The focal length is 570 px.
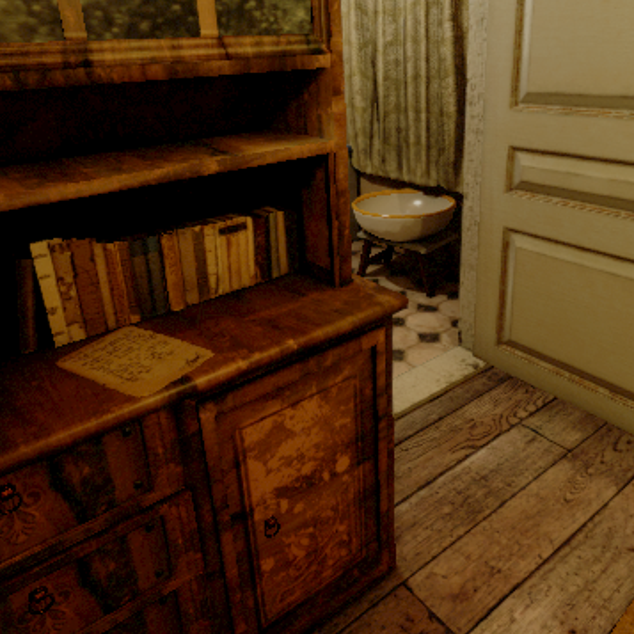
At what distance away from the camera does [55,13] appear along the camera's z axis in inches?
37.7

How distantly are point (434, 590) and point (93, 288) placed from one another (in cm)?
135

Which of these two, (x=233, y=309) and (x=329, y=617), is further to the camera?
(x=329, y=617)

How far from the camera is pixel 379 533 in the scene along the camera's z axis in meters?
1.77

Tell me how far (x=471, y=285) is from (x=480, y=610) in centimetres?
153

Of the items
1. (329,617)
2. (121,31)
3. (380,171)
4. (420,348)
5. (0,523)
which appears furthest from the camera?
(380,171)

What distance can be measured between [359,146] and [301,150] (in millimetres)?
3159

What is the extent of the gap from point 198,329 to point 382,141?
3.02 meters

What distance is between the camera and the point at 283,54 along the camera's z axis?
47.6 inches

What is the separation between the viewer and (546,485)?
2.16 meters

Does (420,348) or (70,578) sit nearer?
(70,578)

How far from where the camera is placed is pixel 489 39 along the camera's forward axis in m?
2.26

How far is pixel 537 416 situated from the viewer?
253cm

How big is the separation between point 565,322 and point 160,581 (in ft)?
6.13

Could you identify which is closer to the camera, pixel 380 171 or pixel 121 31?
pixel 121 31

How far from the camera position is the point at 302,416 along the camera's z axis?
1.43 meters

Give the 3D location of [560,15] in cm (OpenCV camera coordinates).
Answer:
(91, -113, 198)

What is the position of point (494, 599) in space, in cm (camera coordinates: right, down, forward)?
(54, 84, 178)

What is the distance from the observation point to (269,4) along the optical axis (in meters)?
1.16

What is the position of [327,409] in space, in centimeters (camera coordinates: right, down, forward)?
(3, 23, 147)

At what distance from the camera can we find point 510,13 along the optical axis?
7.02ft

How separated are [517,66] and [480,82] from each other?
0.70 ft

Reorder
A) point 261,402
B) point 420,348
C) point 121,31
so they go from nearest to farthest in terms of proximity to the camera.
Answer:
point 121,31 < point 261,402 < point 420,348
